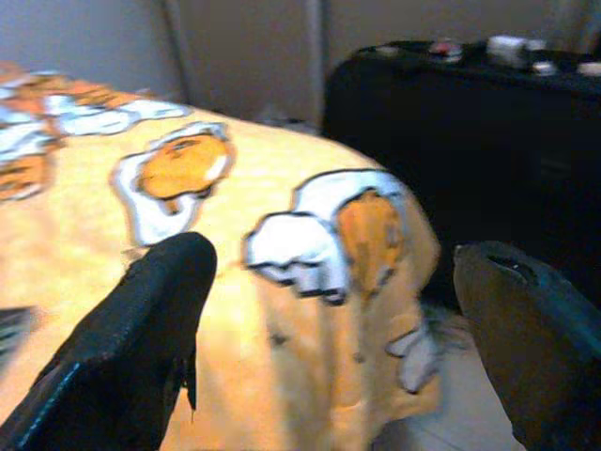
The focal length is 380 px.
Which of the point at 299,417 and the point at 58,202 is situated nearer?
the point at 299,417

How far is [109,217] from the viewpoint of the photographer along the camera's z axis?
0.373 metres

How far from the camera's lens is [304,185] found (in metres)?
0.409

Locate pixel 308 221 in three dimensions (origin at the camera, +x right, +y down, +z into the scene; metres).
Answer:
(0.004, -0.007, 0.370)

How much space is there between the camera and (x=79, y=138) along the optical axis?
506 mm

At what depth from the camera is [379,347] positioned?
1.541ft

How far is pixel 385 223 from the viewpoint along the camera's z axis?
0.434 m

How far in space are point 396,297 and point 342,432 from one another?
6.96 inches

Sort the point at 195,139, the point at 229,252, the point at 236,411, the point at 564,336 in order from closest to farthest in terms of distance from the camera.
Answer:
the point at 564,336 < the point at 236,411 < the point at 229,252 < the point at 195,139

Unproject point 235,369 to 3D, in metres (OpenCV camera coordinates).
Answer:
(-0.049, 0.100, 0.272)

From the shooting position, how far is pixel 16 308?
0.288m

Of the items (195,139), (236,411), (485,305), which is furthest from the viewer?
(195,139)

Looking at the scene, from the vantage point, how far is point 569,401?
61 mm

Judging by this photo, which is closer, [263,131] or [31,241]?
[31,241]

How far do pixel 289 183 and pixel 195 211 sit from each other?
0.333 ft

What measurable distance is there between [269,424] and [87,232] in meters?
0.238

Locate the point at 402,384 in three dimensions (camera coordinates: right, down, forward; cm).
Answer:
(14.3, 22.6, 55.6)

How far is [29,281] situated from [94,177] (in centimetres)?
15.5

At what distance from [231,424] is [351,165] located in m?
0.302

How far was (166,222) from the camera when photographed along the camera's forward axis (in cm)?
36.5

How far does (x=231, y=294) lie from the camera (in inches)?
11.89

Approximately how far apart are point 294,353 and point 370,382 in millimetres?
134

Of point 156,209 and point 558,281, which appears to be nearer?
point 558,281
